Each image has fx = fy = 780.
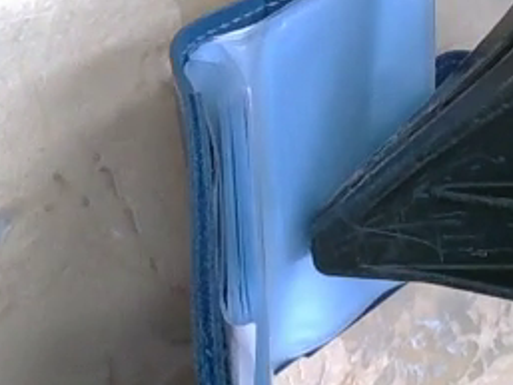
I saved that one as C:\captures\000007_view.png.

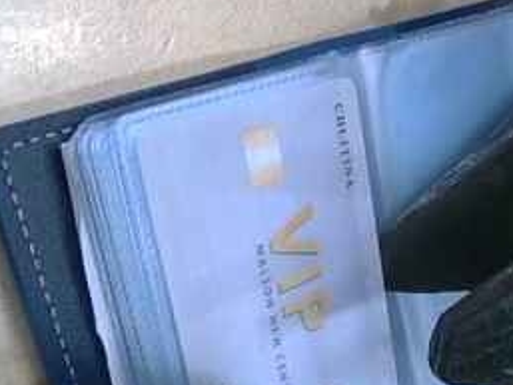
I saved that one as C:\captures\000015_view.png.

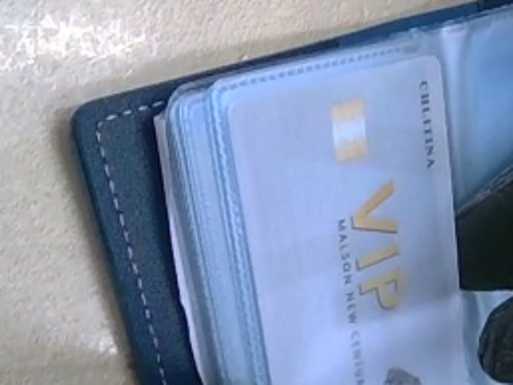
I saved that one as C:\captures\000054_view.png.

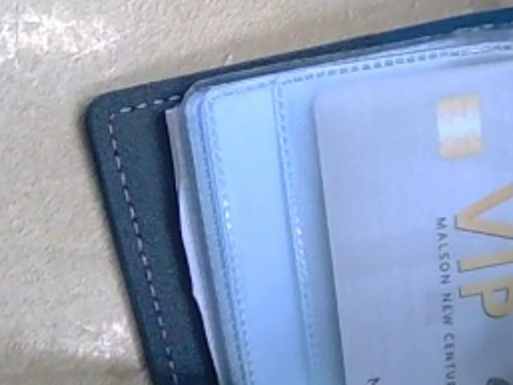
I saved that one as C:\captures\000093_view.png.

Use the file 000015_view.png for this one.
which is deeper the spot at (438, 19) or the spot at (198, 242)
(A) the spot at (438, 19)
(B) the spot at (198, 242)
A
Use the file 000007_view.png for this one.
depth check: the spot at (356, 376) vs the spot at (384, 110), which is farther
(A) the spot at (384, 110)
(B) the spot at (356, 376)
B
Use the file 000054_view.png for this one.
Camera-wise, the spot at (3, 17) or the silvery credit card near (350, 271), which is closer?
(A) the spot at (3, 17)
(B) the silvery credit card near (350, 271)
A
